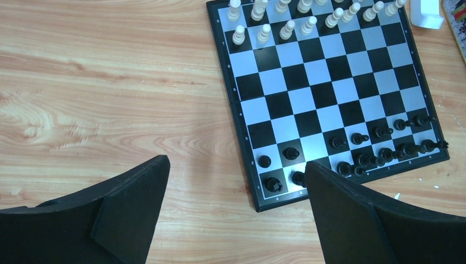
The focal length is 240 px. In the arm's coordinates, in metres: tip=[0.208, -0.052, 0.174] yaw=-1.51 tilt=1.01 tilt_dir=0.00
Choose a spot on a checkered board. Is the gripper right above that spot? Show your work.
Checkered board: pixel (326, 84)
Spot straight below the gripper: (226, 164)
Offset right in the image: about 0.131 m
Offset up in the image: about 0.108 m
Image right, in the arm's axes = (cos(yaw), sin(yaw)) = (cos(-1.51), sin(-1.51)) = (0.061, -0.998)
Image up, in the arm's axes = (-sin(yaw), cos(yaw)) = (0.998, 0.061)
Move = offset right * image right + offset up * image up = 0.131 * (0.061, -0.998) + 0.108 * (0.998, 0.061) = (0.116, -0.124) m
New position = tip + move = (0.208, -0.052) + (0.116, -0.124) = (0.324, -0.176) m
Length of the move = sqrt(0.116^2 + (-0.124)^2) = 0.170 m
Lined up (within 0.02 m)? 0.170 >= 0.02, so no
